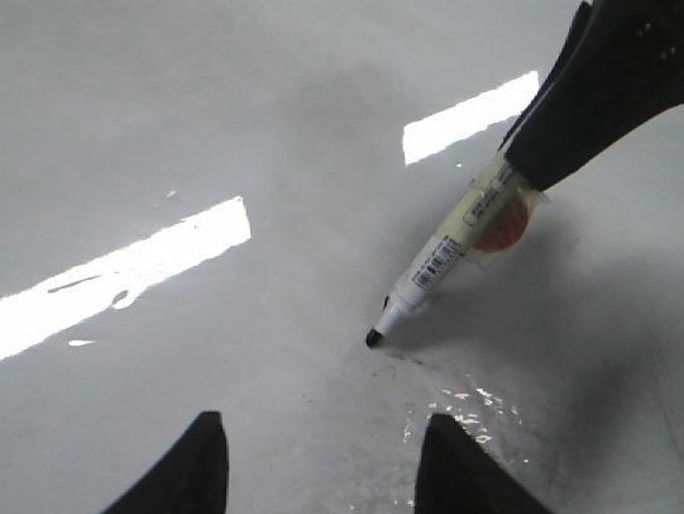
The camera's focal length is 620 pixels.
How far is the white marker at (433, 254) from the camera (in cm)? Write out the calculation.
Actual size: about 8.1 cm
Edges: (384, 305), (516, 171)
Apparent size = sqrt((516 - 384)^2 + (305 - 171)^2) = 188 px
Distance from the camera = focal length * actual size / apparent size = 620 * 8.1 / 188 = 26.7 cm
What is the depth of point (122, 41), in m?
0.310
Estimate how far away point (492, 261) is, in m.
0.327
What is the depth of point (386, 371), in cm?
26.8
